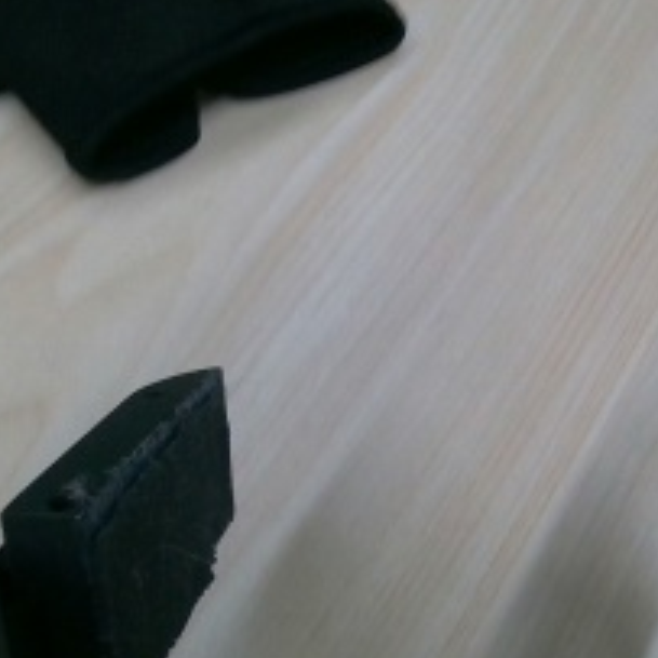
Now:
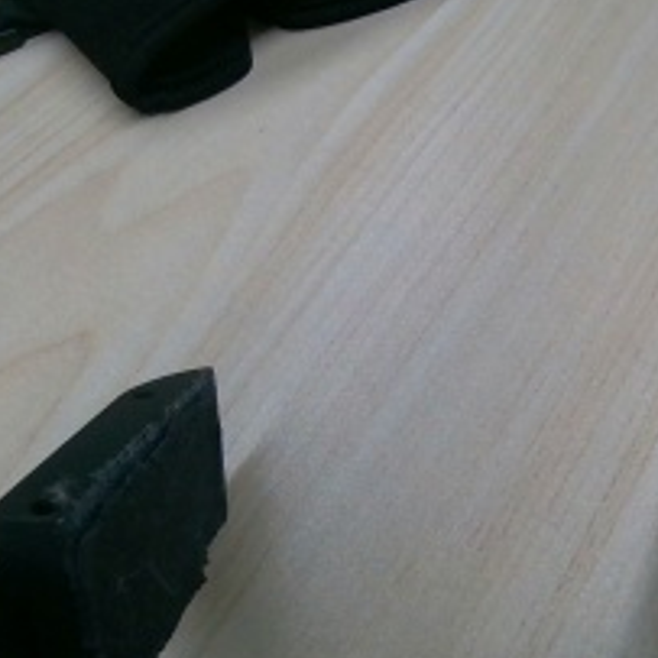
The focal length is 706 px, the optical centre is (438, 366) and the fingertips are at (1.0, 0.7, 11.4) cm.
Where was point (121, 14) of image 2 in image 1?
[79, 93]
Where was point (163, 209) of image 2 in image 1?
[114, 281]
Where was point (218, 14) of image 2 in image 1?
[171, 95]
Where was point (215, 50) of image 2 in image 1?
[165, 126]
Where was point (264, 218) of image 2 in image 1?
[207, 292]
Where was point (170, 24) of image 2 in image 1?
[121, 107]
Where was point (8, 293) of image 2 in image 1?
out of view
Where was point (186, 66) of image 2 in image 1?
[137, 140]
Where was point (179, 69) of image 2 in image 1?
[131, 143]
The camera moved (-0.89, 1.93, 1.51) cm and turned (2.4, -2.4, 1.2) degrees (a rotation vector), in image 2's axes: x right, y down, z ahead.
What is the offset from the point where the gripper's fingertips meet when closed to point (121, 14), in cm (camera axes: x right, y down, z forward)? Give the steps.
In image 1: (79, 93)
Lens distortion: small
With the camera's turn undone = (79, 93) rotated by (-2.4, 2.4, -1.2) degrees = (115, 138)
Parallax in y = 138 - 14 = 124 px
Pixels from centre = 138 - 366 = -228 px
Depth = (focal length · move down - pixels from centre · move ahead) / parallax = (706 · 1.93 - (-228) · 1.51) / 124 = (1362.58 - (-344.28)) / 124 = 1706.86 / 124 = 13.8 cm
Right of the camera = (x - centre x) · depth / focal length = (121 - 438) · 13.8 / 706 = -6.2 cm
Down from the camera = (y - centre y) · depth / focal length = (14 - 366) · 13.8 / 706 = -6.9 cm
From the fingertips = (right, down, depth) - fingertips = (-6.2, -6.9, 13.8) - (1.0, 0.7, 11.4) = (-7.2, -7.6, 2.4) cm
Between the fingers? no
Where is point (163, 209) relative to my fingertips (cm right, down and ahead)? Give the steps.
In image 1: (114, 281)
Lens distortion: small
With the camera's turn undone = (114, 281) rotated by (-2.4, 2.4, -1.2) degrees = (149, 318)
Parallax in y = 318 - 209 = 109 px
Pixels from centre = 318 - 366 = -48 px
Depth = (focal length · move down - pixels from centre · move ahead) / parallax = (706 · 1.93 - (-48) · 1.51) / 109 = (1362.58 - (-72.48)) / 109 = 1435.06 / 109 = 13.2 cm
Right of the camera = (x - centre x) · depth / focal length = (163 - 438) · 13.2 / 706 = -5.1 cm
Down from the camera = (y - centre y) · depth / focal length = (209 - 366) · 13.2 / 706 = -2.9 cm
From the fingertips = (right, down, depth) - fingertips = (-5.1, -2.9, 13.2) - (1.0, 0.7, 11.4) = (-6.1, -3.6, 1.8) cm
Between the fingers? no
